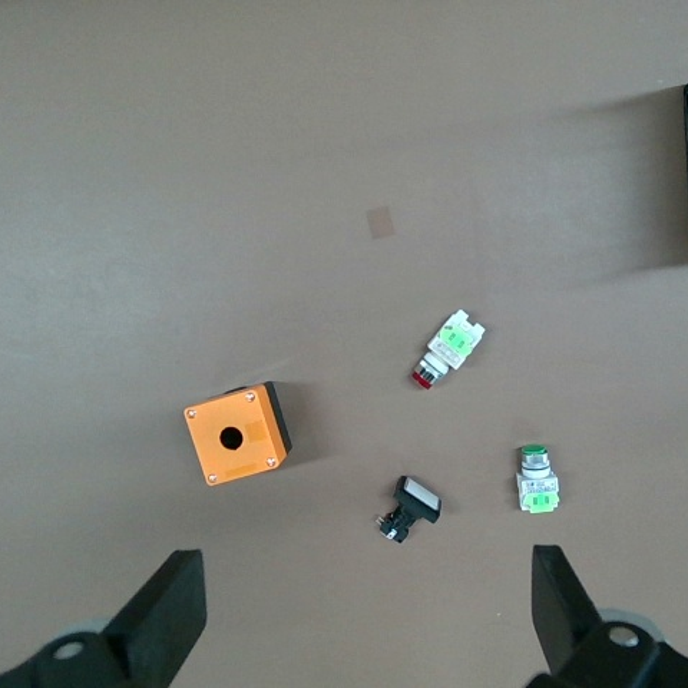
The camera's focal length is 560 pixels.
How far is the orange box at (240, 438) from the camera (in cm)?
52.7
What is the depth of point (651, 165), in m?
0.55
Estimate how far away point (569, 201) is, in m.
0.56
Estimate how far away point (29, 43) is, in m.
0.54
